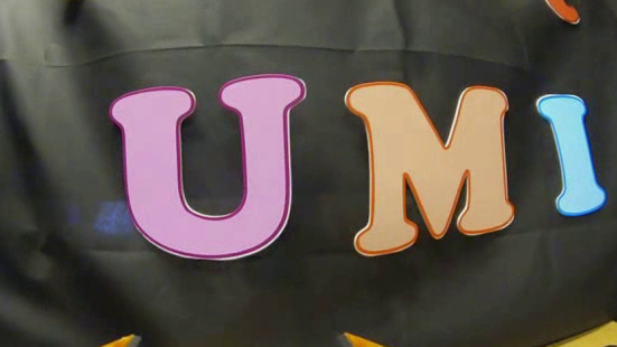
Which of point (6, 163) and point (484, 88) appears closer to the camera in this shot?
point (6, 163)

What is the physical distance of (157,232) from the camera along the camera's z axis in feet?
1.69

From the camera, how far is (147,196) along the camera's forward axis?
517 millimetres

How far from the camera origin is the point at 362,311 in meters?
0.57

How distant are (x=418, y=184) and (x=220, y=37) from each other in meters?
0.43

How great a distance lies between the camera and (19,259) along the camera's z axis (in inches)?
17.92

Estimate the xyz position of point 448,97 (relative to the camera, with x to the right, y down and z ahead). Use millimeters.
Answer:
(255, -151, 597)

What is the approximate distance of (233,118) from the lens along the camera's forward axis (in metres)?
0.55

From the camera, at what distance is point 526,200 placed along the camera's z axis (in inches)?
23.61

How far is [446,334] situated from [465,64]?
1.838ft

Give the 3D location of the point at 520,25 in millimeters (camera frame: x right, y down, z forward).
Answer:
(500, -375, 647)

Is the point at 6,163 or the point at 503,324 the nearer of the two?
the point at 6,163

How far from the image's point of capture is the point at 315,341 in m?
0.55

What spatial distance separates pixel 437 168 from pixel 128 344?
0.55 metres

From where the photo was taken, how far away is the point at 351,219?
1.821 feet

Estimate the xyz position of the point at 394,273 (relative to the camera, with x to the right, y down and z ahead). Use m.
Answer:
(0.152, 0.190, 0.580)

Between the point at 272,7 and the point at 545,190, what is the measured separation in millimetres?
652

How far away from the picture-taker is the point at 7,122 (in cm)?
46.3

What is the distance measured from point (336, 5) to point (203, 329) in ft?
2.27

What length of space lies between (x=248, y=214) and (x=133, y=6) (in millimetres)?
494
